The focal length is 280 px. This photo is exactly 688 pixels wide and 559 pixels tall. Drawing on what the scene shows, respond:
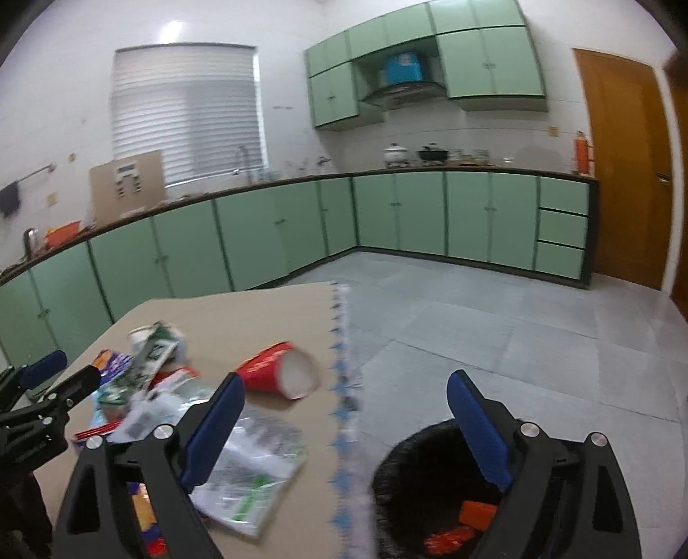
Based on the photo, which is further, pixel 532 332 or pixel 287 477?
pixel 532 332

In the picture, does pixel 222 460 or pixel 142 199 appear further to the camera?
pixel 142 199

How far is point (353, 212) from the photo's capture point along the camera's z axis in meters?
2.572

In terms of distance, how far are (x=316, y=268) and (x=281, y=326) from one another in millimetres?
1934

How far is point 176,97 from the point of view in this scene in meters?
1.578

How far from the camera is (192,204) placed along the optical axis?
1475 mm

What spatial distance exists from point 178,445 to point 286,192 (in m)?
2.075

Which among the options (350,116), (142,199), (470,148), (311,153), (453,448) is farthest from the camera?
(311,153)

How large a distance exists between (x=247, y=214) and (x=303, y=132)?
138.7 cm

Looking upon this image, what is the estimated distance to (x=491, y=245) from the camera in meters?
1.820

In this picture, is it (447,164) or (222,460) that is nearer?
(222,460)

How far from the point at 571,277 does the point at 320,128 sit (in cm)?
275.4

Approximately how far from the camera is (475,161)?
1780 mm

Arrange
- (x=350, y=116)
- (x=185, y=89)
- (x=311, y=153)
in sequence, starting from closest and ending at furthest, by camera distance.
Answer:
1. (x=185, y=89)
2. (x=350, y=116)
3. (x=311, y=153)

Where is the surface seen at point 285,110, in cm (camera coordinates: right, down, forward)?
(-59.2, -171.5, 237.8)

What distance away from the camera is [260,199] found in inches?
71.74

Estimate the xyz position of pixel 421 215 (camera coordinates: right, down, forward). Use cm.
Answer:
(62.5, -51.9, 213.9)

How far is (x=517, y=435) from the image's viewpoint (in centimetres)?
6.0

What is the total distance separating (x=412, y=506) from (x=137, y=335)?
1.807ft

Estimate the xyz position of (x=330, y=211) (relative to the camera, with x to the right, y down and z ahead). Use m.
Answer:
(-0.113, -0.590, 2.363)

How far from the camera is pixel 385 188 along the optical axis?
2282 mm

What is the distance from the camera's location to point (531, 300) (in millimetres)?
1373

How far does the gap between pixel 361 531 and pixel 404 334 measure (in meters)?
1.163
